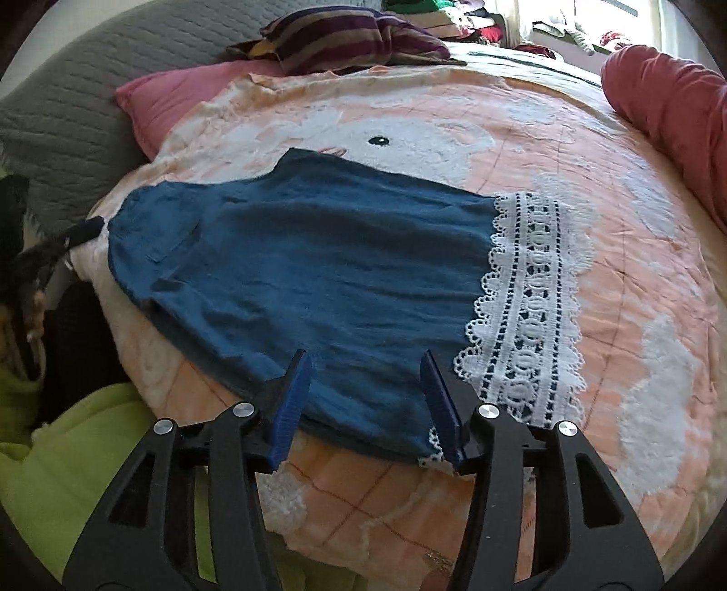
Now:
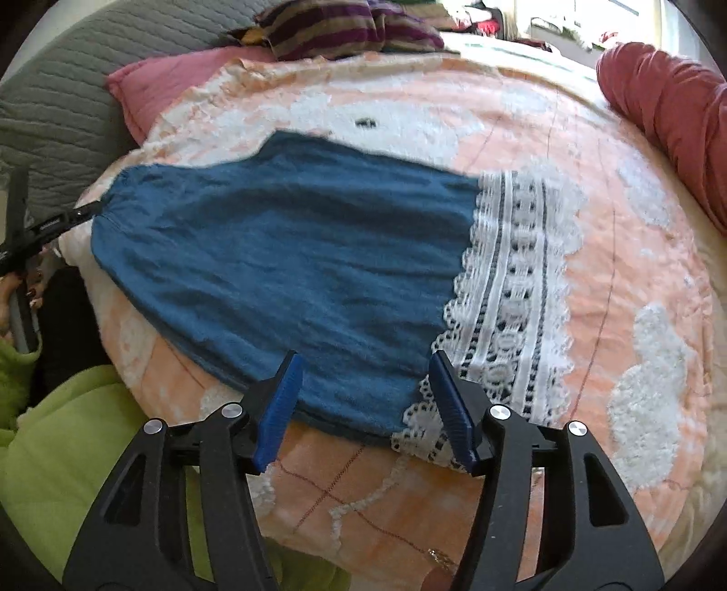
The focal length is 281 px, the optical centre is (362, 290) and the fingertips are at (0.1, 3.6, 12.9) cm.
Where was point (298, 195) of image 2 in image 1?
[318, 217]
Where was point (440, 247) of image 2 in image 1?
[461, 271]
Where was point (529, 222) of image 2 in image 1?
[543, 245]
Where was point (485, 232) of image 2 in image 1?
[503, 256]
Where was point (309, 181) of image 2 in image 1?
[329, 203]
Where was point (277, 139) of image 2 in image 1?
[292, 158]
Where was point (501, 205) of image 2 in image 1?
[517, 229]
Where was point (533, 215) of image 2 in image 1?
[547, 238]
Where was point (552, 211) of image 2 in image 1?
[565, 232]
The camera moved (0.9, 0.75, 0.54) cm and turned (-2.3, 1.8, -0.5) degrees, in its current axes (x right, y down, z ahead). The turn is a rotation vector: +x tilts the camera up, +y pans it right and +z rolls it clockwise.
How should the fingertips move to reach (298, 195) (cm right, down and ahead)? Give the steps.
In image 1: (318, 217)
Lens distortion: too large to triangulate
Estimated depth ~ 19.9 cm
Right of the camera ~ -4.8 cm
Down from the camera ~ -7.1 cm
Offset = (right, down, depth) - fingertips = (-4.8, -7.1, 19.9) - (0.1, 3.6, 12.9) = (-4.9, -10.7, 7.0) cm
Is that point where the fingertips would close? no
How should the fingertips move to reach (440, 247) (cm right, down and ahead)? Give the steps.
In image 1: (461, 271)
Lens distortion: small
With the camera's turn undone = (461, 271) rotated by (2.3, -1.8, 0.5) degrees = (452, 261)
Disparity in y = 261 - 247 = 14 px
Pixels from centre = 261 - 290 = -29 px
Depth = (focal length * move down - pixels from centre * move ahead) / disparity = (281 * 0.75 - (-29) * 0.54) / 14 = (210.75 - (-15.66)) / 14 = 226.41 / 14 = 16.2 cm
Right of the camera ~ 4.7 cm
Down from the camera ~ -2.5 cm
Offset = (right, down, depth) - fingertips = (4.7, -2.5, 16.2) - (0.1, 3.6, 12.9) = (4.6, -6.1, 3.3) cm
Is that point where the fingertips would close? no
